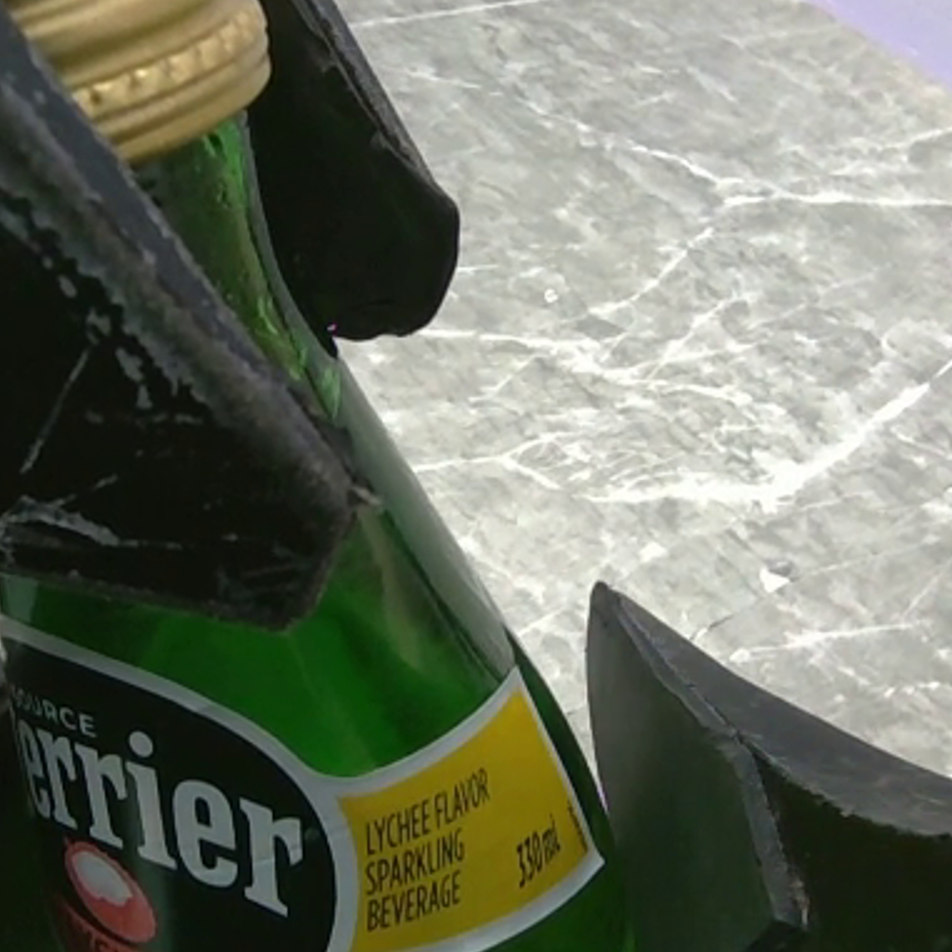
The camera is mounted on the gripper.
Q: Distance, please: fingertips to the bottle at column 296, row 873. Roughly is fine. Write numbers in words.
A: Six centimetres.
